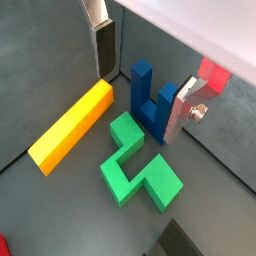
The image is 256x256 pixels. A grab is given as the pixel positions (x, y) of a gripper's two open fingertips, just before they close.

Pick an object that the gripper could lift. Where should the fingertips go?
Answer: [[105, 194], [127, 173]]

